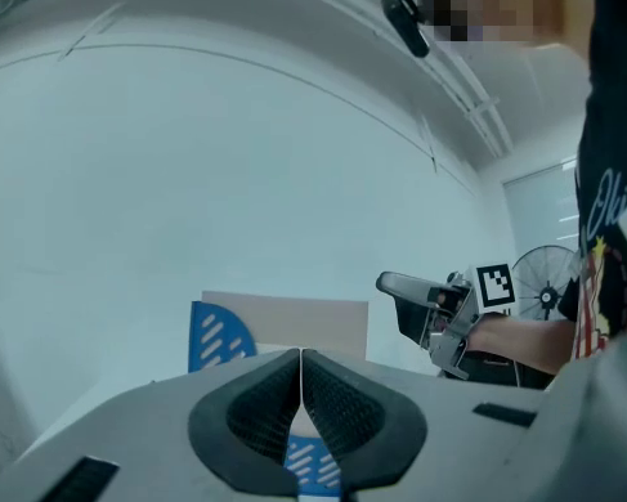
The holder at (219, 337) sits 233 mm from the camera.
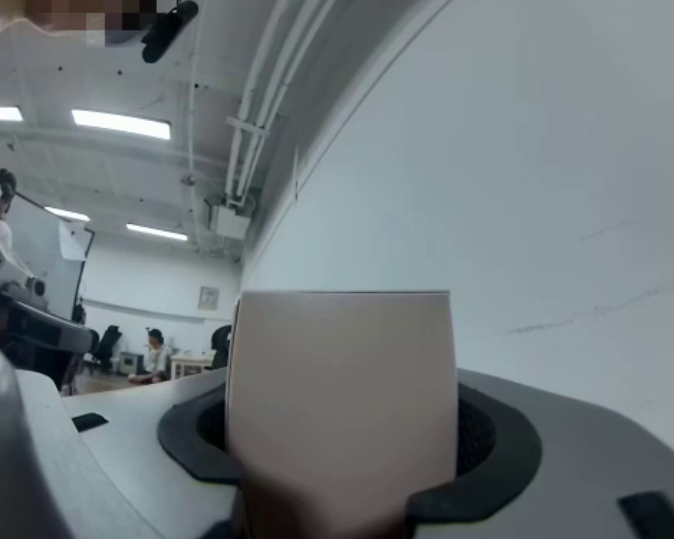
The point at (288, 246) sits 1664 mm from the camera.
